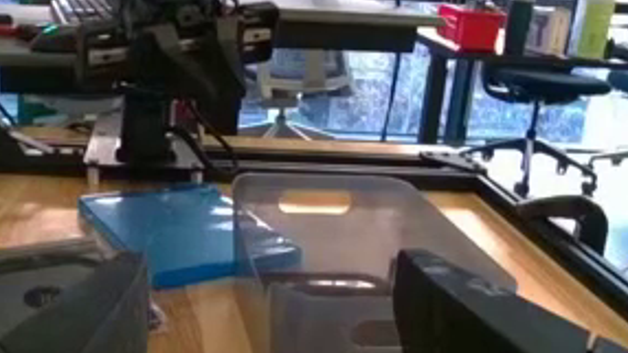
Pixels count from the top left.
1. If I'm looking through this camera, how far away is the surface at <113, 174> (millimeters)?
722 millimeters
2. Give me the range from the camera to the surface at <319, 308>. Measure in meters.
0.381 meters
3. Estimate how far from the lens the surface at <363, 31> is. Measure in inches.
45.6 inches
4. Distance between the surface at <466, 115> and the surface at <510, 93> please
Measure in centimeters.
42.3 centimeters
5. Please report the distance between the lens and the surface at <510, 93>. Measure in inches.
121.0 inches
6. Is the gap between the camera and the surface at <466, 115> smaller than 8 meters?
Yes
